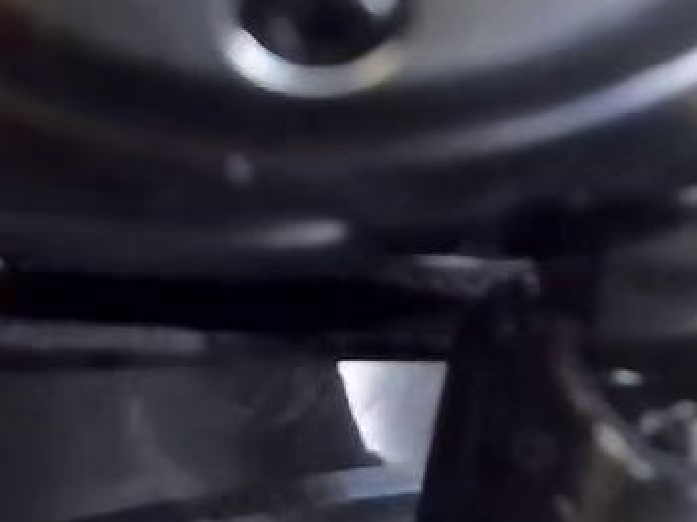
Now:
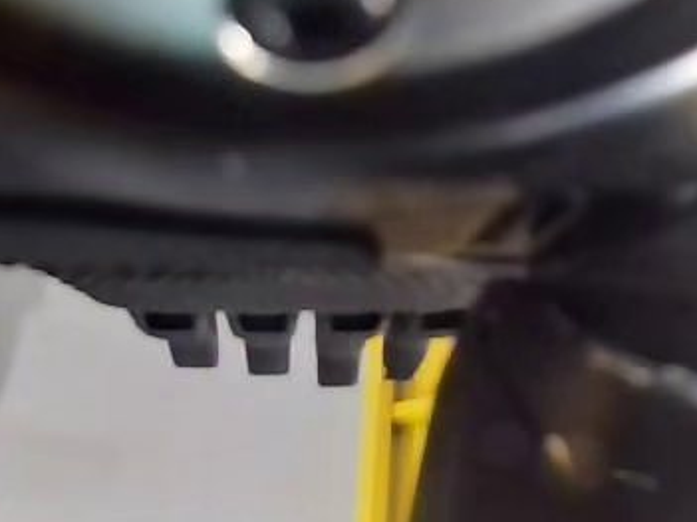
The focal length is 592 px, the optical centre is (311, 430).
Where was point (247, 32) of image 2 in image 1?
moved
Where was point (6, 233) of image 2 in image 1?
on the gripper
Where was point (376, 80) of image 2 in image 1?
moved
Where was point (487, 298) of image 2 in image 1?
on the gripper
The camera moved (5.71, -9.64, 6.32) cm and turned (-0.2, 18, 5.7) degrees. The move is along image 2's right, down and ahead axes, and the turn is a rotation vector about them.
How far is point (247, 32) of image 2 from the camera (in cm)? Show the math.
Same point in image 1: it moved, so can't triangulate
Estimated depth: about 4.7 cm
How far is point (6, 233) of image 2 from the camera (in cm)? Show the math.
Same point in image 1: it moves with the camera, so can't triangulate
Estimated depth: about 5.9 cm
